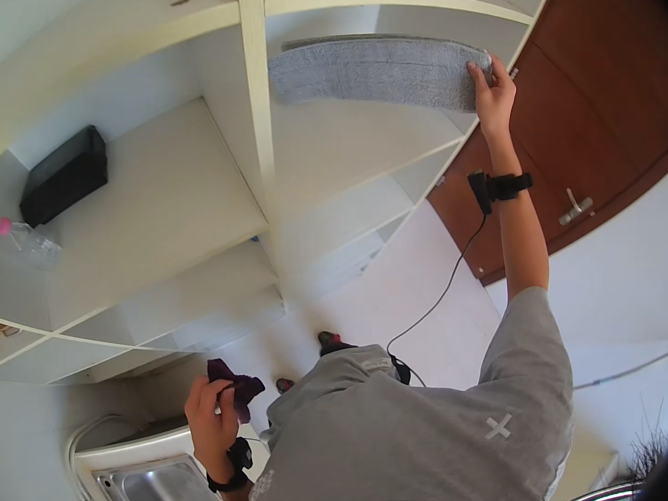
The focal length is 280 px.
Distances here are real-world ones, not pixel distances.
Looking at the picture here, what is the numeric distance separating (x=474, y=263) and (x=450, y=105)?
153.0 centimetres

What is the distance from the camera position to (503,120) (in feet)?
1.026

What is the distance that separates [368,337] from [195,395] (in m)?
1.343

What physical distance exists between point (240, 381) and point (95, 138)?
0.519 m

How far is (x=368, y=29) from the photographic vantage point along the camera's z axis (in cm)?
55.1

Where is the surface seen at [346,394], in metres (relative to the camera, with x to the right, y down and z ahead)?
(0.025, 0.234, 0.412)

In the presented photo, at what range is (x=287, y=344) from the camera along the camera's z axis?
4.493 feet

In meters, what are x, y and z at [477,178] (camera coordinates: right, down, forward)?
(0.231, -0.109, 0.393)

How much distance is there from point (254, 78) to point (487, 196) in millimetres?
372

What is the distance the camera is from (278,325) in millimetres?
1325

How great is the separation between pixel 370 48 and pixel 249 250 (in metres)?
0.560

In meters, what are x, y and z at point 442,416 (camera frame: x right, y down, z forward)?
(0.114, 0.168, 0.232)

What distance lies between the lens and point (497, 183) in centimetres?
36.7

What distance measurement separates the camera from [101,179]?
0.395 m

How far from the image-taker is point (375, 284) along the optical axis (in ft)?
5.063

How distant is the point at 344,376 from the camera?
55.6 cm

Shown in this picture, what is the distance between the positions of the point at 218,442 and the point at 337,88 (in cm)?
59.4

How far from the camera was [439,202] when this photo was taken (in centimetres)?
178.9
